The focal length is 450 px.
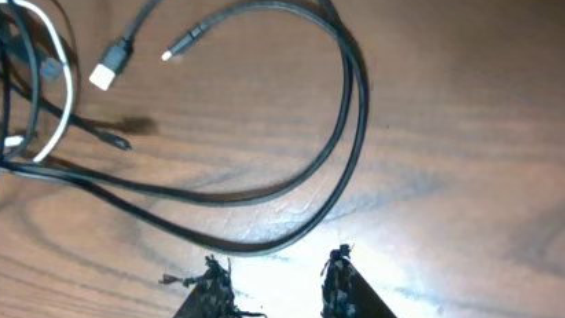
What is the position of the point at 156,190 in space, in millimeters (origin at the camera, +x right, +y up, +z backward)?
(-82, -20, -288)

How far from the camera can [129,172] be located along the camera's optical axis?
293 mm

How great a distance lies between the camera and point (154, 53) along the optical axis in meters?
0.283

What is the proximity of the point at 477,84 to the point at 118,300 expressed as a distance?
0.260 m

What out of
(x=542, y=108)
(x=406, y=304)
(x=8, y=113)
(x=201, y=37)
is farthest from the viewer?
(x=8, y=113)

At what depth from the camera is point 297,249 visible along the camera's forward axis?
26.5 cm

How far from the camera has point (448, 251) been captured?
24.3cm

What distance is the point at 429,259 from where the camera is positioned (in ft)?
0.808

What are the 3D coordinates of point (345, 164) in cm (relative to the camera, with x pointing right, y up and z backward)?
(3.5, -0.3, -25.5)

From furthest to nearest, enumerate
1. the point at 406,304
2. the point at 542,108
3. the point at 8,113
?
the point at 8,113 → the point at 406,304 → the point at 542,108

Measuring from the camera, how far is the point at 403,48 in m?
0.243

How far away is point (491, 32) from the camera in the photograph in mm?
231

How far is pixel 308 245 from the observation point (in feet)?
0.865

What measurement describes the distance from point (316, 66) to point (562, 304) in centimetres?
17.6

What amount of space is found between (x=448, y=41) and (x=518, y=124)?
5.5 centimetres

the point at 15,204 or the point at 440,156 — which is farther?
the point at 15,204

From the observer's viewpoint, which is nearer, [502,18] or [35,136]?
[502,18]

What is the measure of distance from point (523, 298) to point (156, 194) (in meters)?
0.217

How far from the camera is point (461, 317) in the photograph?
244 mm

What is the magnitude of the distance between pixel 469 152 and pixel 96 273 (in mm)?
249

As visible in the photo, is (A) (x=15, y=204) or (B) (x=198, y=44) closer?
(B) (x=198, y=44)

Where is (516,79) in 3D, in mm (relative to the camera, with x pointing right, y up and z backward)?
(119, 41, -229)

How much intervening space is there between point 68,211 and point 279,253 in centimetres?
15.5
